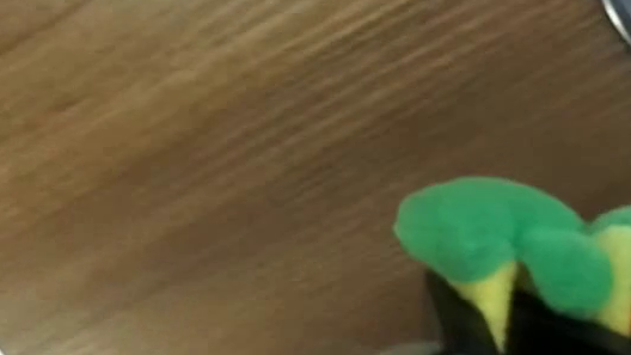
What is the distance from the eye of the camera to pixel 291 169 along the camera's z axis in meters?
0.253

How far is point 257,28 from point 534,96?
0.079 m

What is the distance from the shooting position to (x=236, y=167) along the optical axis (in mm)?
254

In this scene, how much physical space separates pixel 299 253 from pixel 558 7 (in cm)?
10.0

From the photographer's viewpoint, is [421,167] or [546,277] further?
[421,167]

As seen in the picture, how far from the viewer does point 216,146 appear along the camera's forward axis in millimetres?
253

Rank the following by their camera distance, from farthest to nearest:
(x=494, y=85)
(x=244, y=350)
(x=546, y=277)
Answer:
(x=244, y=350)
(x=494, y=85)
(x=546, y=277)

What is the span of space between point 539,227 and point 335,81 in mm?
104

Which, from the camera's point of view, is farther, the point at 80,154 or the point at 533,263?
the point at 80,154

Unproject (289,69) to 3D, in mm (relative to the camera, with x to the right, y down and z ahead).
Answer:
(-7, -30, 246)

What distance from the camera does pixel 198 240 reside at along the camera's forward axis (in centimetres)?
26.0

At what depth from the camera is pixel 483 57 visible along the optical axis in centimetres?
24.3

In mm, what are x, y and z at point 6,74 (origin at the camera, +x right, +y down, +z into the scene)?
(-88, -29, 255)

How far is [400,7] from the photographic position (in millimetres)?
241

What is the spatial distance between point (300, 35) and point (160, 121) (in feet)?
0.155

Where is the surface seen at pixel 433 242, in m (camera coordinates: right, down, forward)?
(0.021, 0.012, 0.155)

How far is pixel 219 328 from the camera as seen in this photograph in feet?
0.872

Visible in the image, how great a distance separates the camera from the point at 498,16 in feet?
0.789

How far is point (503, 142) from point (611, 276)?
10.8cm

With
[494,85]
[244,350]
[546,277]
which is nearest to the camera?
[546,277]

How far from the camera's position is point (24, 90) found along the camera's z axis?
0.838 feet

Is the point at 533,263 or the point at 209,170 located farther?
the point at 209,170
